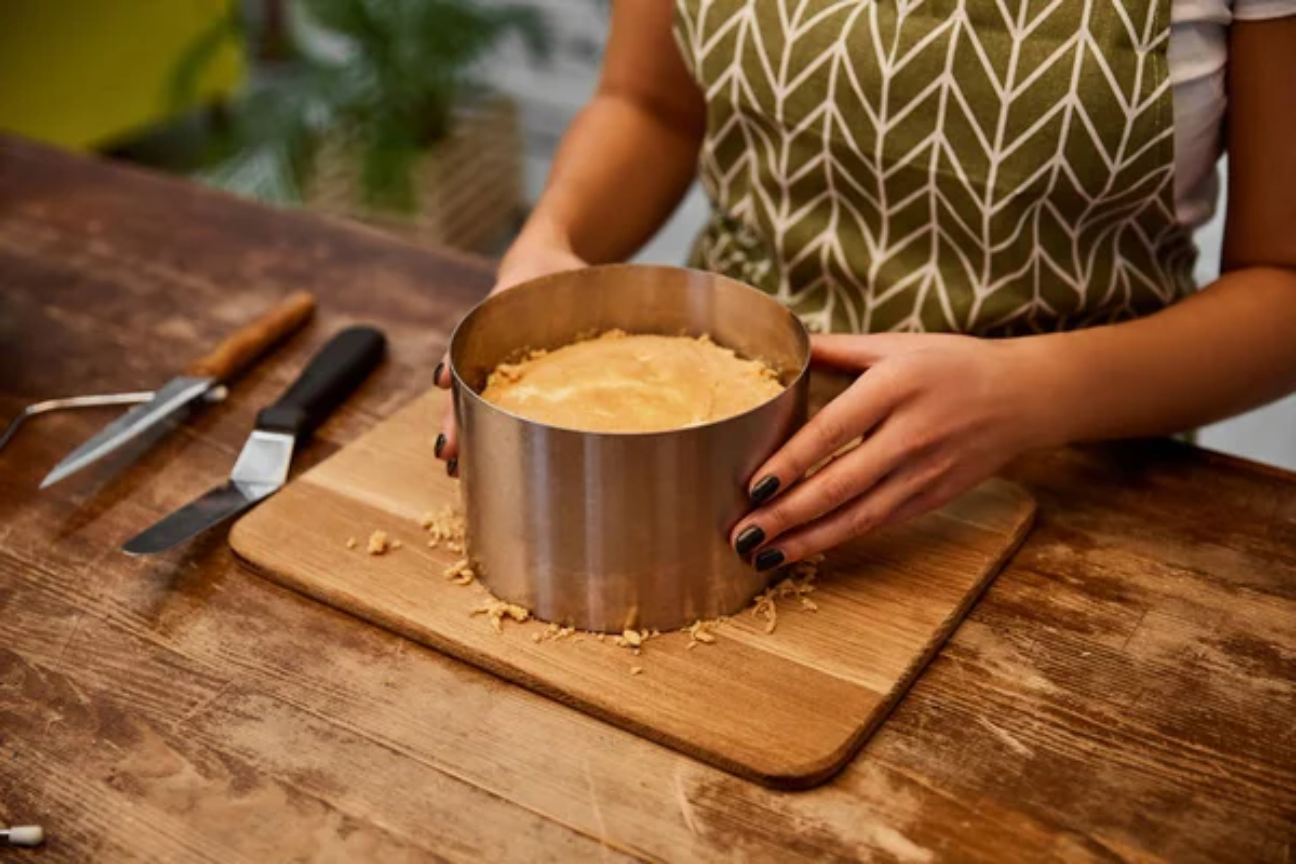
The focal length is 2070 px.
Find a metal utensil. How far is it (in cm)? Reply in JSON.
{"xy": [623, 482], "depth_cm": 88.0}
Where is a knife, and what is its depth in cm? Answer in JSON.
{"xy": [193, 383], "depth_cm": 110.2}
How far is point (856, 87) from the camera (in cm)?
105.4
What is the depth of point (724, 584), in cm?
92.5
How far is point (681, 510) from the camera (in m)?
0.896
